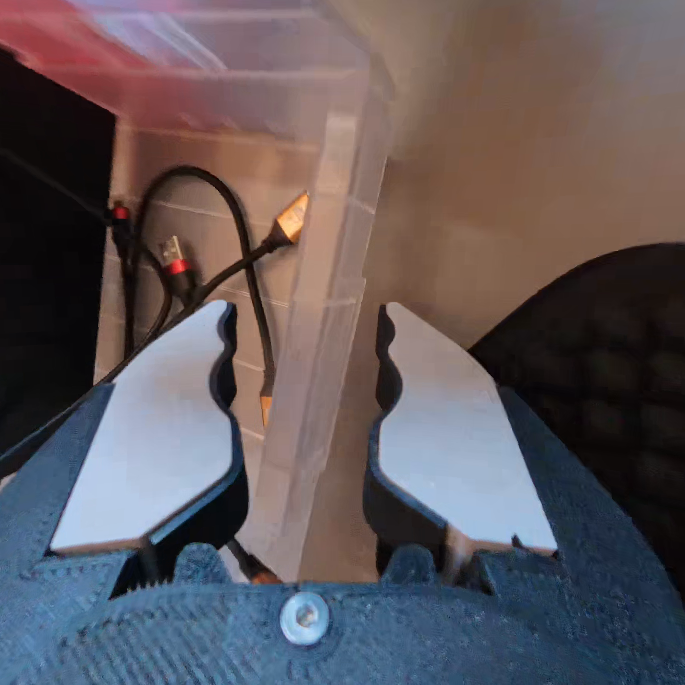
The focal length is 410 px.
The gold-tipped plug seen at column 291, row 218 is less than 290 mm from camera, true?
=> Yes
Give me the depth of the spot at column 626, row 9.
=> 140 mm
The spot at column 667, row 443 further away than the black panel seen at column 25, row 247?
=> No
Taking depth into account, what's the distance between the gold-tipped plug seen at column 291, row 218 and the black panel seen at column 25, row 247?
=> 123 mm
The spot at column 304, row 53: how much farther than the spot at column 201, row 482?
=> 46 mm
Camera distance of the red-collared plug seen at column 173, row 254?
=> 200 mm
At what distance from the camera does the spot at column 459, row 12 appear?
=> 155 mm
